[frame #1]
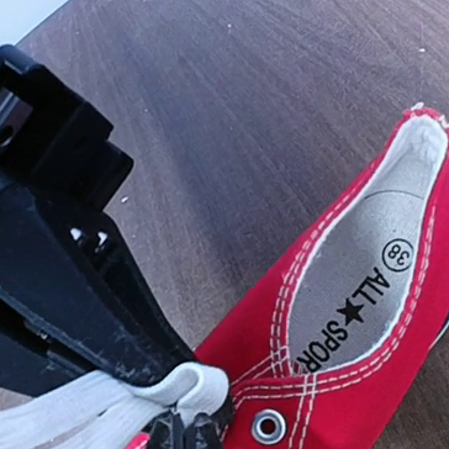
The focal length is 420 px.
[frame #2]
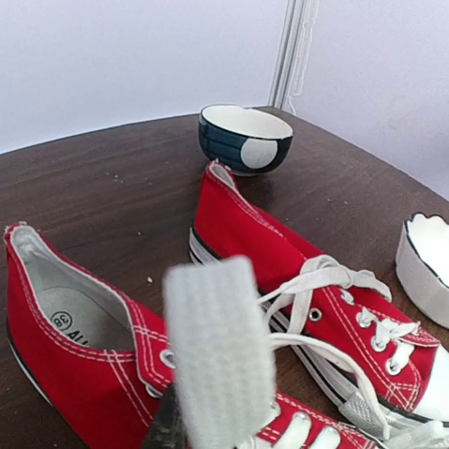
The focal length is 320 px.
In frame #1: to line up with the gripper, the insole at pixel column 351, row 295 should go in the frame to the left.
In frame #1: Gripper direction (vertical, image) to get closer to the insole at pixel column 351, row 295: up.
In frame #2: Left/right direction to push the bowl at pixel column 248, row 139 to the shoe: left.
